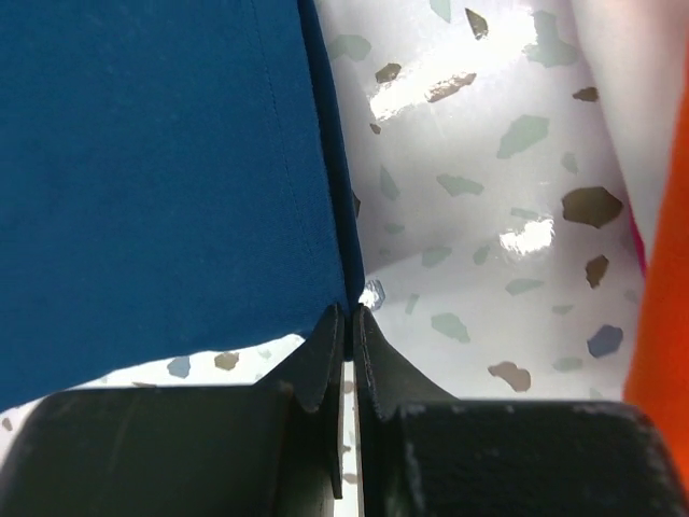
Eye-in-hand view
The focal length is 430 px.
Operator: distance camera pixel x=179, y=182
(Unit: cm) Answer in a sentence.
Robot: The range from the camera to pixel x=179, y=182 is 19 centimeters.
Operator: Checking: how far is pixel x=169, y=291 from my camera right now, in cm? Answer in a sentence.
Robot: In this image, the depth of pixel x=169, y=291 is roughly 21 centimeters.
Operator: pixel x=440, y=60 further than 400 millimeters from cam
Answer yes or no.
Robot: No.
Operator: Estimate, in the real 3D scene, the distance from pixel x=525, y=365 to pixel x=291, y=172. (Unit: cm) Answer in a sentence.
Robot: The direct distance between pixel x=525, y=365 and pixel x=291, y=172 works out to 13 centimeters.
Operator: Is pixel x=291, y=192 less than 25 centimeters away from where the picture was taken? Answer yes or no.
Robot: Yes.
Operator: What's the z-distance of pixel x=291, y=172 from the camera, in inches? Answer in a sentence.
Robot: Pixel x=291, y=172 appears at a camera distance of 7 inches.
